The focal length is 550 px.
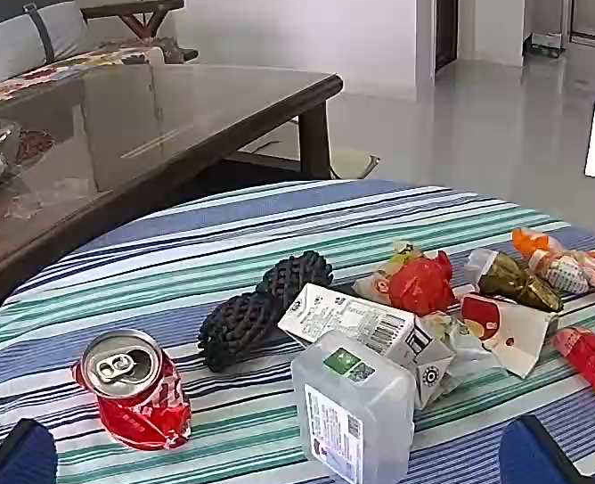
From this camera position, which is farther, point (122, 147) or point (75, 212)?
point (122, 147)

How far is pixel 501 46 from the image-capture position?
355.5 centimetres

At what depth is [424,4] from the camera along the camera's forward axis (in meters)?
2.557

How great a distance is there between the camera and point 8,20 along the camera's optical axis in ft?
5.965

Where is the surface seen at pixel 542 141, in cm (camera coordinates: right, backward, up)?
(111.1, -227.4, 46.6)

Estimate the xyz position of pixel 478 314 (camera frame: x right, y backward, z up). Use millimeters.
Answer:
(146, -419, -56)

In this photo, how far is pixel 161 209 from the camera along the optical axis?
2.274 feet

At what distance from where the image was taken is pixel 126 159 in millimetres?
712

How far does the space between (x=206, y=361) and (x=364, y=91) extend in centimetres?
258.8

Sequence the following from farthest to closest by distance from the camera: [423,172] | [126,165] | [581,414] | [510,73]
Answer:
[510,73], [423,172], [126,165], [581,414]

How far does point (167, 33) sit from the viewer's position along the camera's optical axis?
10.370ft

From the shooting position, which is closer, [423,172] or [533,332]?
[533,332]

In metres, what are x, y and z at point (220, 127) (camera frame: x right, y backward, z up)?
(-0.114, -0.798, 0.171)

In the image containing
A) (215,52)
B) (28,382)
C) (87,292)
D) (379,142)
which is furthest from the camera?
(215,52)

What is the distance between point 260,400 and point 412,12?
2531mm

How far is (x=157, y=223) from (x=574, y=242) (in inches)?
18.45

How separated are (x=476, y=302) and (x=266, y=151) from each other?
87.5 cm

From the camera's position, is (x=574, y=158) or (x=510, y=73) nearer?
(x=574, y=158)

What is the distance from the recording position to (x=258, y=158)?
3.977 feet

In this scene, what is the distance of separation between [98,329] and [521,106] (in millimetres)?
2840

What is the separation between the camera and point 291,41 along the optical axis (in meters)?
2.843

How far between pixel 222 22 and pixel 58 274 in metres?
2.798

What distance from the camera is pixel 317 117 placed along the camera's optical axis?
1080 mm
